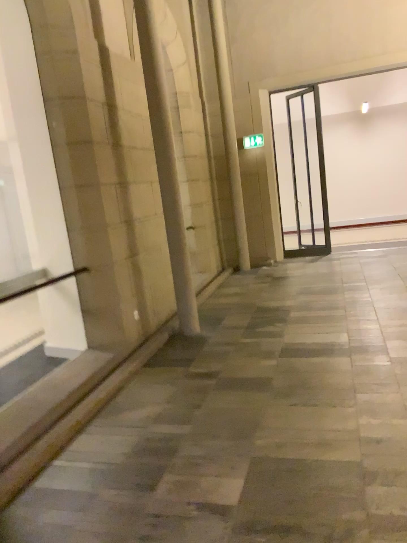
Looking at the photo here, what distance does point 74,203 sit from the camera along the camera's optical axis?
423cm

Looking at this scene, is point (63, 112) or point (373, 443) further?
point (63, 112)

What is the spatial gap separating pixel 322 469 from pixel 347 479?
0.48ft

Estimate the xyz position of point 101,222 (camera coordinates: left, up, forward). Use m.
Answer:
(0.96, 0.41, 4.35)

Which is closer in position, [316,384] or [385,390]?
[385,390]

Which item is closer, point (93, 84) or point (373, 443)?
point (373, 443)

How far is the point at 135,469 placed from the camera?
261cm

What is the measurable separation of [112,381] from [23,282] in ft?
4.27

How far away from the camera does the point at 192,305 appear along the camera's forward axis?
196 inches

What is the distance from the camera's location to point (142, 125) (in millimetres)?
4828

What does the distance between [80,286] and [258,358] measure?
181 cm

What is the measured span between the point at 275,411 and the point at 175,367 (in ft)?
4.06

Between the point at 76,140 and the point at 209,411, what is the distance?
8.78 ft

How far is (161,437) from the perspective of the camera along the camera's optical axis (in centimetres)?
292

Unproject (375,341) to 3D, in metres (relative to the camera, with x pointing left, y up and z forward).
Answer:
(-1.53, -0.67, 4.02)

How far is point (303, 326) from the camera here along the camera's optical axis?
464 centimetres

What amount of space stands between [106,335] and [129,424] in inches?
60.0

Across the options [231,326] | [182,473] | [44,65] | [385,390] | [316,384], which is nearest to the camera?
[182,473]

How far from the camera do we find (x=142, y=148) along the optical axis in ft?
16.1

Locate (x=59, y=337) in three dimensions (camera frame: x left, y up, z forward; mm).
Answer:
(1481, -741, 4703)

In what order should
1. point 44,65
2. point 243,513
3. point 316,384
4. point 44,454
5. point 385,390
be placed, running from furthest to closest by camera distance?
point 44,65
point 316,384
point 385,390
point 44,454
point 243,513

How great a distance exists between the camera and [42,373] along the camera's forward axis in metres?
4.15

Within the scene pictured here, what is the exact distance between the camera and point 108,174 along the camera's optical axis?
4465 mm
